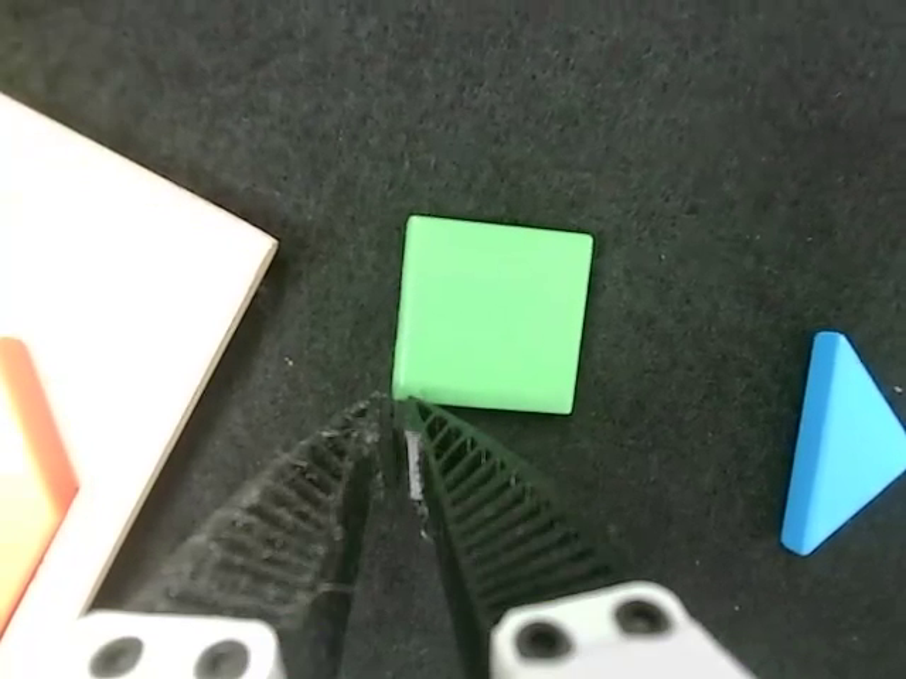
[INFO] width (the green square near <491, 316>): 0.037 metres
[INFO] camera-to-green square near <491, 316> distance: 0.126 metres
